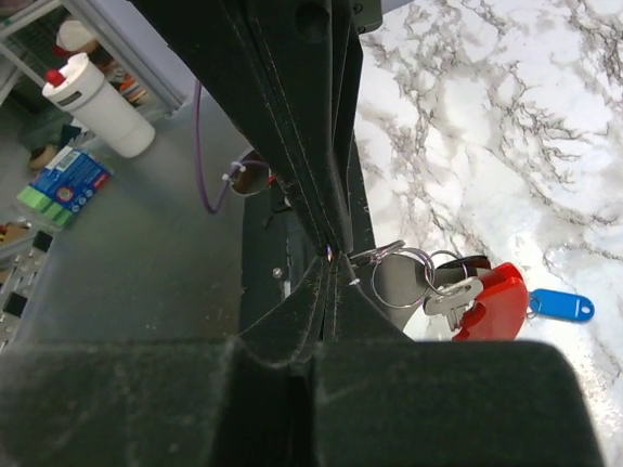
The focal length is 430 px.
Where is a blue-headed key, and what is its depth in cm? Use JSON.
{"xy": [562, 306], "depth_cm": 33.6}
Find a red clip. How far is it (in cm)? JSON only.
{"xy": [493, 298], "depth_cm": 16.9}
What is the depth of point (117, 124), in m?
0.708
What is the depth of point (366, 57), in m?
0.654
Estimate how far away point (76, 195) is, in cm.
71.3
